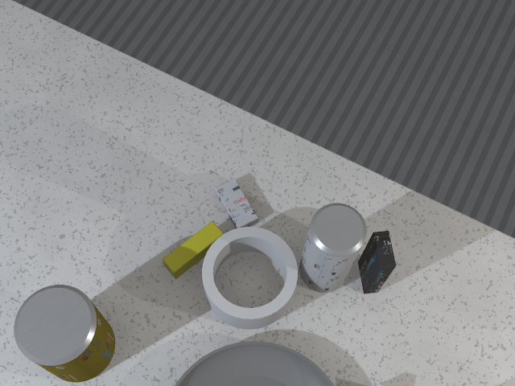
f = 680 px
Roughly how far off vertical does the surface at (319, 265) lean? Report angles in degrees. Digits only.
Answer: 0
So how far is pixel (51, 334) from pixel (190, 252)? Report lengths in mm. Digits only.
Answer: 177
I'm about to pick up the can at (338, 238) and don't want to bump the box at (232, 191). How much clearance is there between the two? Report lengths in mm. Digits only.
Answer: 64
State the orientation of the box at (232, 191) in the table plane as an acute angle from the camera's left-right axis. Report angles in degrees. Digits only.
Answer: 61
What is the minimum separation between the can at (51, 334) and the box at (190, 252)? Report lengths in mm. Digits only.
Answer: 84
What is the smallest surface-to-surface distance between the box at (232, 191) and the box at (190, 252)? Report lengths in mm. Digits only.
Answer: 18
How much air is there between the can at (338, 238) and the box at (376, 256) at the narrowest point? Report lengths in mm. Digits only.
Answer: 13
